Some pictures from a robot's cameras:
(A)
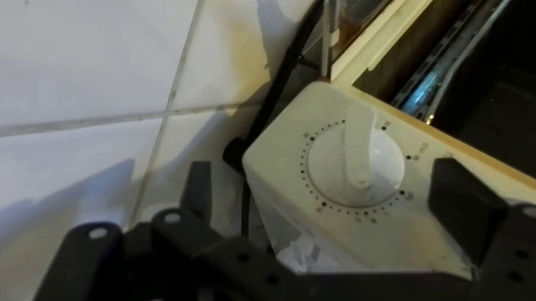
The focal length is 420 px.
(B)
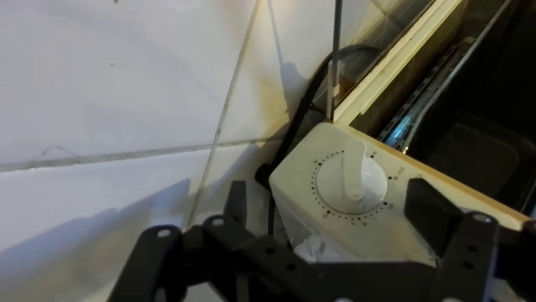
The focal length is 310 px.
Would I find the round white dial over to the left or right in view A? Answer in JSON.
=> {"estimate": "right"}
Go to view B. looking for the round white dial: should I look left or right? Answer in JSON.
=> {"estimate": "right"}
